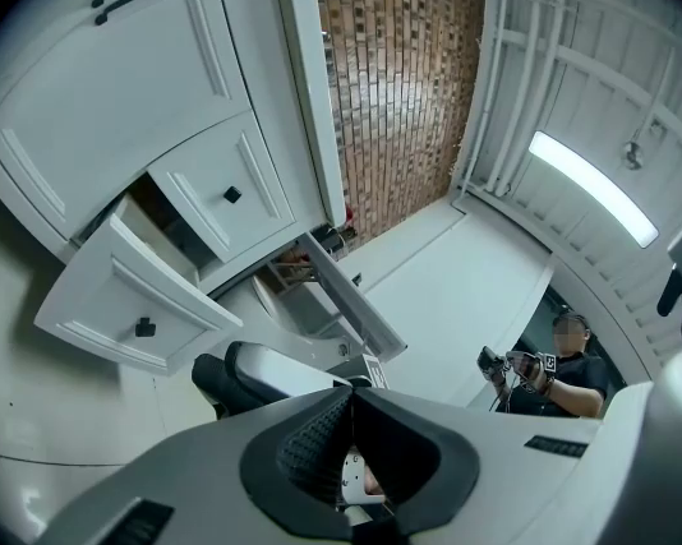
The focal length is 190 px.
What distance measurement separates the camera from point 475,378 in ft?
3.065

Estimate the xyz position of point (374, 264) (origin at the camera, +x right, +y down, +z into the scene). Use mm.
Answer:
(269, -63, 1526)

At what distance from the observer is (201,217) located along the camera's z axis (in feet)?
1.214

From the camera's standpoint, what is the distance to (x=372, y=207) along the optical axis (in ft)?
4.721

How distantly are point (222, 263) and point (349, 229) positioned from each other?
0.723 meters

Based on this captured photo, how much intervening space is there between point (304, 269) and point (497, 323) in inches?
55.39

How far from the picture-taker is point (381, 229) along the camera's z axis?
1.671m

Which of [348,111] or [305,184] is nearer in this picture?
[305,184]

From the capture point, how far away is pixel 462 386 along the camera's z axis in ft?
3.040

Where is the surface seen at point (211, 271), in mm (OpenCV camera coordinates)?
(-349, -8, 476)

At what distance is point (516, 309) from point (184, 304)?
1821 mm

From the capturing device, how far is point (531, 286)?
1.201 m

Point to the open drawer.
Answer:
(125, 304)

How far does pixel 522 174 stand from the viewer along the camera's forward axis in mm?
1455

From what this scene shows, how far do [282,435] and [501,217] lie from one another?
2473 mm

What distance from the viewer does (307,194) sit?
0.500m

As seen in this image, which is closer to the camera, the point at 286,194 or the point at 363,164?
the point at 286,194

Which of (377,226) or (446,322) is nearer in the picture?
(446,322)
